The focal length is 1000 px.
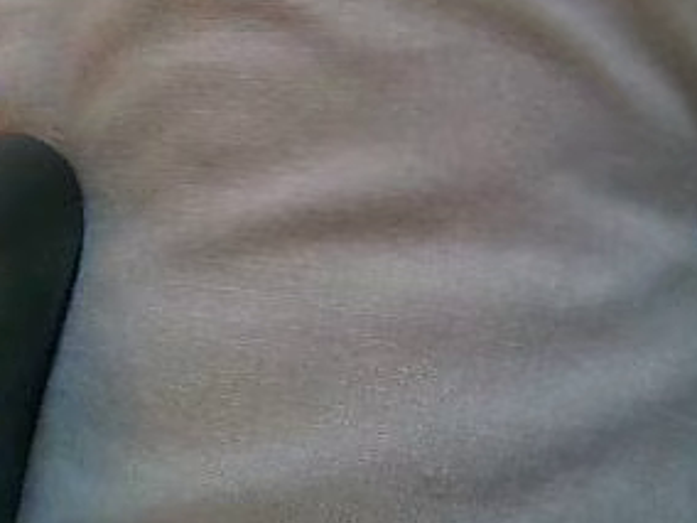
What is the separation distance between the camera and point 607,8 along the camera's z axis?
89 millimetres

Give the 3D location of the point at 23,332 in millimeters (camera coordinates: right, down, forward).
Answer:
(-27, 6, 82)

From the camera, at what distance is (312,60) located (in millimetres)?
87

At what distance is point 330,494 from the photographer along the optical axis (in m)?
0.079

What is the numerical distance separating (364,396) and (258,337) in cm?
1.1

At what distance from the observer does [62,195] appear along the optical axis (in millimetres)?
90

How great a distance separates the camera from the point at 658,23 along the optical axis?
0.300ft

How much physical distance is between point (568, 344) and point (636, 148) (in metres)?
0.021

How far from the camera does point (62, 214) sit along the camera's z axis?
0.089m

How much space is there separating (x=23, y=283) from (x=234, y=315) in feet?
0.058

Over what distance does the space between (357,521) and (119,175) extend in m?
0.039

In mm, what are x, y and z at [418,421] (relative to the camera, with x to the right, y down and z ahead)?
(5, 12, 79)

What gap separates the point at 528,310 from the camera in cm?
8.3

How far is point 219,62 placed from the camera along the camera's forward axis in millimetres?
90

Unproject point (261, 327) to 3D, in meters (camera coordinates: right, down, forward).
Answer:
(-0.007, 0.005, 0.085)

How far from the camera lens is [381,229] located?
84 millimetres

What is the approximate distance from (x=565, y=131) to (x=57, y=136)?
50mm

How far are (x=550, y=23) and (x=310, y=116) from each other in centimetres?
2.3
